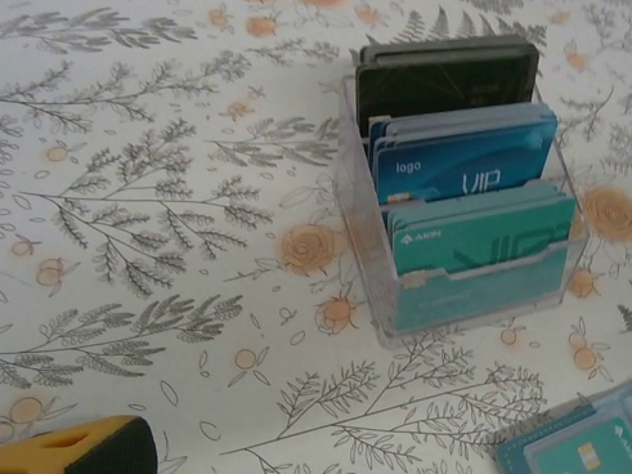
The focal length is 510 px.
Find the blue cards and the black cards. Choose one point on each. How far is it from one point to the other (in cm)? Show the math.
Blue cards: pixel (470, 160), depth ≈ 23.9 cm
Black cards: pixel (451, 76), depth ≈ 23.8 cm
Gap in the image plane ≈ 4.0 cm
Depth gap = 23.9 − 23.8 = 0.1 cm
Distance = √(gap in the image plane² + depth gap²) = √(4.0² + 0.1²) = 4.0 cm
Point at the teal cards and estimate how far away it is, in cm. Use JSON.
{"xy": [483, 231], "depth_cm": 23.5}
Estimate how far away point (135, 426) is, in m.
0.089
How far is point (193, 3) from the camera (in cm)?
32.6
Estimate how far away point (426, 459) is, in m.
0.232
